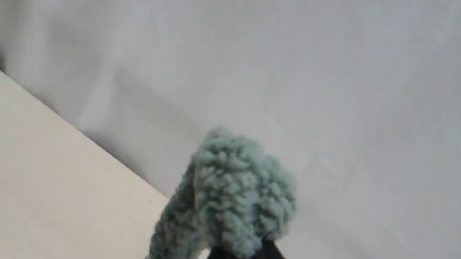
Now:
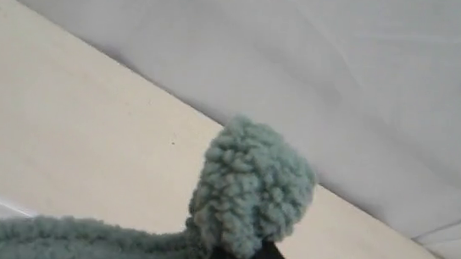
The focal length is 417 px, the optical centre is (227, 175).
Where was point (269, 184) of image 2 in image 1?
moved
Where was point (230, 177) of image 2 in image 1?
moved
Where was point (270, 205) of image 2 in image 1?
moved
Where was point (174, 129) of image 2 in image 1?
out of view
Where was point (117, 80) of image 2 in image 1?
out of view
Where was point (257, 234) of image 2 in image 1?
moved
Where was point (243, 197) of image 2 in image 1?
moved
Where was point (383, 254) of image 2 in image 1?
out of view
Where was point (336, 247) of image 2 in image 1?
out of view
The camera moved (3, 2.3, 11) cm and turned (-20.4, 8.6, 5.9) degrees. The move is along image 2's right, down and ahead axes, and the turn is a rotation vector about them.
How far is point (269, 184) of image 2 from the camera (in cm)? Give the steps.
Same point in image 1: it moved, so can't triangulate
Depth ≈ 11.6 cm
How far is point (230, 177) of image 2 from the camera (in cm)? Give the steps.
Same point in image 1: it moved, so can't triangulate
Depth ≈ 11.6 cm
